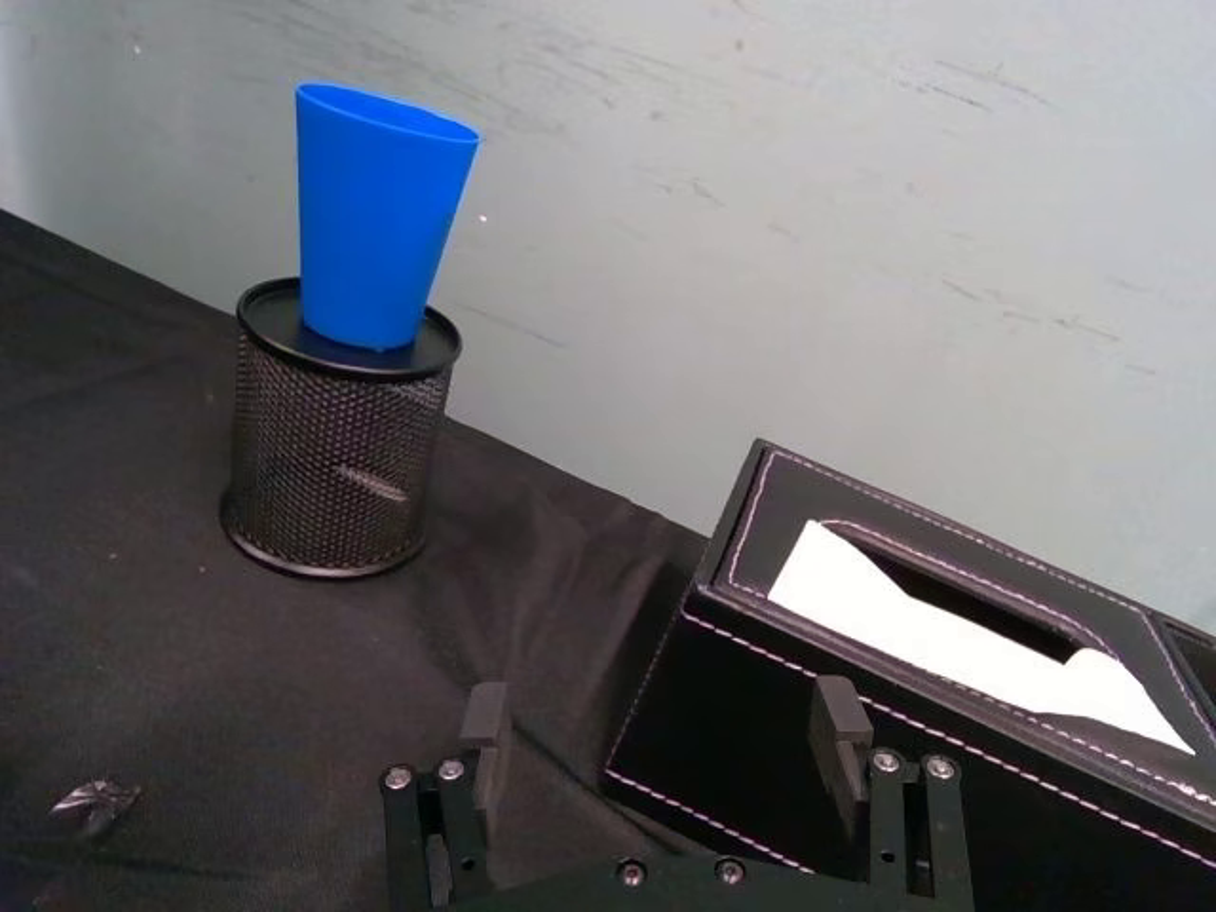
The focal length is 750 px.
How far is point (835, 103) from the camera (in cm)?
58.4
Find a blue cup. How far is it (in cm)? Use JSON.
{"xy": [386, 162], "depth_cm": 23.9}
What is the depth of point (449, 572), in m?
0.332
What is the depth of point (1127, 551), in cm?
64.8
